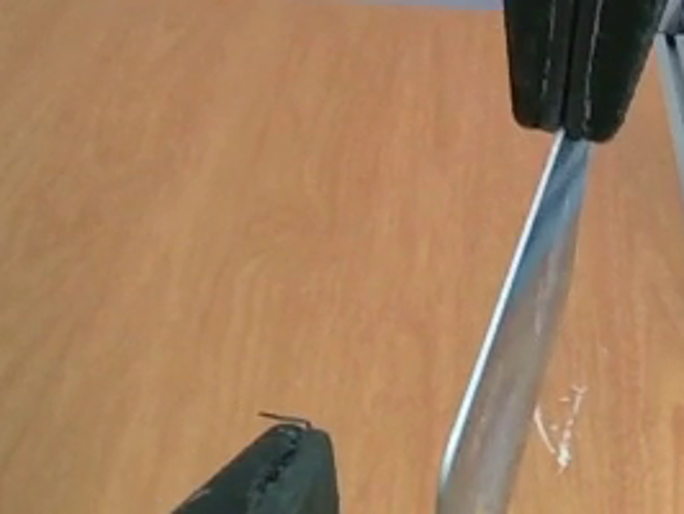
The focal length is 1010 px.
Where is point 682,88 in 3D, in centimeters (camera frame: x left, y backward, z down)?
(-23.1, -65.3, -11.3)

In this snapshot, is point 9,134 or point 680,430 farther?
point 9,134

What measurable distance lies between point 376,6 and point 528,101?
0.636 metres

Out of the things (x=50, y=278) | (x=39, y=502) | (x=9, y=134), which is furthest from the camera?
(x=9, y=134)

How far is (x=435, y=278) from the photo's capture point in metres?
0.524

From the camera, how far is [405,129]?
0.617 m

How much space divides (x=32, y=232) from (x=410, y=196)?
0.649 feet

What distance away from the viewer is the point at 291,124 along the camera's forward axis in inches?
24.57

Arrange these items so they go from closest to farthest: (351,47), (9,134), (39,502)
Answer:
(39,502)
(9,134)
(351,47)

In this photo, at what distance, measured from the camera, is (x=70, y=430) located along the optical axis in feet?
1.528

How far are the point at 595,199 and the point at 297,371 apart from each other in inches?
7.90

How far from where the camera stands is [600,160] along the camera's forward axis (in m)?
0.590

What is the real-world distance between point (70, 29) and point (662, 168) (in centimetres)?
40.8

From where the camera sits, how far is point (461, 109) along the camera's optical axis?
0.632 meters

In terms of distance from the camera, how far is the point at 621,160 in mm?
590

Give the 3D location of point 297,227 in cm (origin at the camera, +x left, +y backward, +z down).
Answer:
(2.3, -55.6, -1.7)

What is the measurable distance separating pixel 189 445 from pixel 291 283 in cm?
10.2

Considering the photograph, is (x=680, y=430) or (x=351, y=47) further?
(x=351, y=47)

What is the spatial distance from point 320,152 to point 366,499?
236mm

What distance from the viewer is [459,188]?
57.6 centimetres

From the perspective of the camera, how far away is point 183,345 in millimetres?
498

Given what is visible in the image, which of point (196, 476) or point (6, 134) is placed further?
point (6, 134)

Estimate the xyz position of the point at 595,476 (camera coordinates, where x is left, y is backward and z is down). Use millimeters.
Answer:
(-108, -432, 94)
